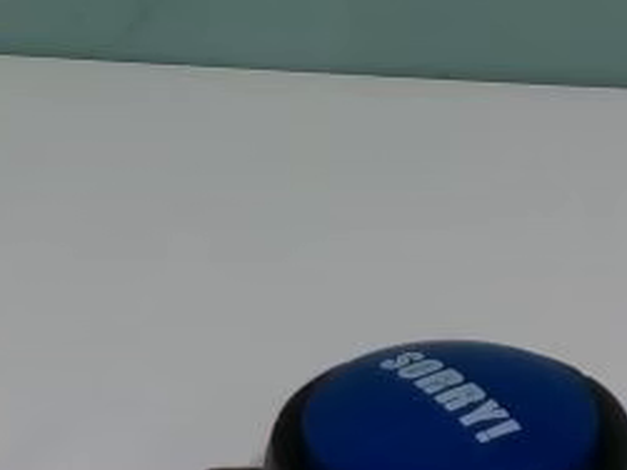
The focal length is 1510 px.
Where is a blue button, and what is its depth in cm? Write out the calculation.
Pixel: (428, 436)
Opposite edges: (303, 435), (598, 435)
Span in pixels = 598 - 303 = 295 px
Actual span ≈ 6.1 cm
Distance = focal length * actual span / span in pixels = 1510 * 6.1 / 295 = 31.2 cm
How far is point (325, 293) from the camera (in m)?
0.48
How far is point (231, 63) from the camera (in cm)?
68.1
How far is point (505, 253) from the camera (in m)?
0.49
